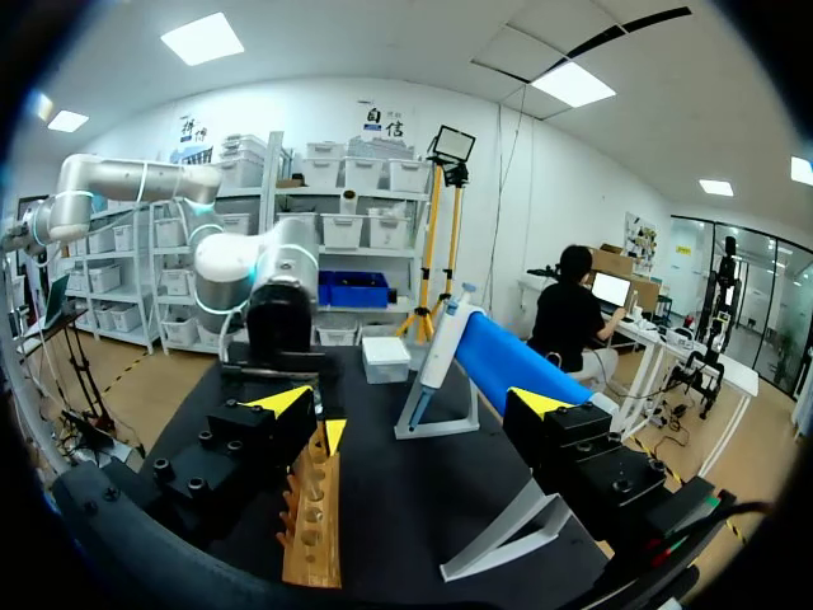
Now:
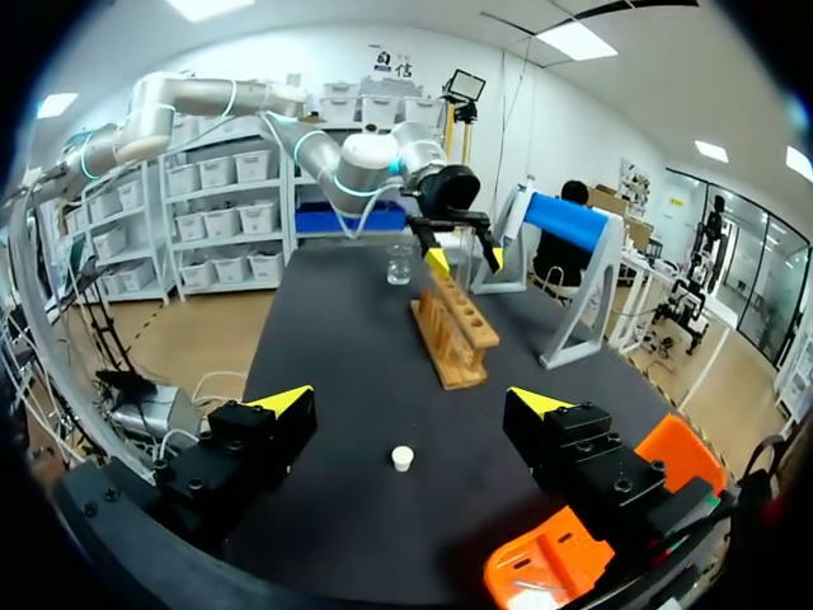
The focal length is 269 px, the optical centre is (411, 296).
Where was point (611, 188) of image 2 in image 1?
[617, 246]
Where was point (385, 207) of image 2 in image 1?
[370, 282]
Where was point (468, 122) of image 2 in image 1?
[459, 186]
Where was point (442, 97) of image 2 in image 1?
[429, 158]
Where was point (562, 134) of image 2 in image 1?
[563, 192]
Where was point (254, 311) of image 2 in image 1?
hidden
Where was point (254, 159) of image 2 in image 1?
[235, 222]
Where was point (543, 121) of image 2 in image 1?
[542, 179]
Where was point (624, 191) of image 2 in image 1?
[630, 247]
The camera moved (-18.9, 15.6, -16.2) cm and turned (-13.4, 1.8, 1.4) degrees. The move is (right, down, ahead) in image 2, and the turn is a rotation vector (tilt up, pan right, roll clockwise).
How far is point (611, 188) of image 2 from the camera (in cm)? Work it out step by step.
Same point in image 1: (617, 246)
Lens distortion: too large to triangulate
Depth by eye: about 294.8 cm
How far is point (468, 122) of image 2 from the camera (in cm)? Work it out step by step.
Same point in image 1: (459, 186)
Lens distortion: too large to triangulate
Depth by eye: about 186.4 cm
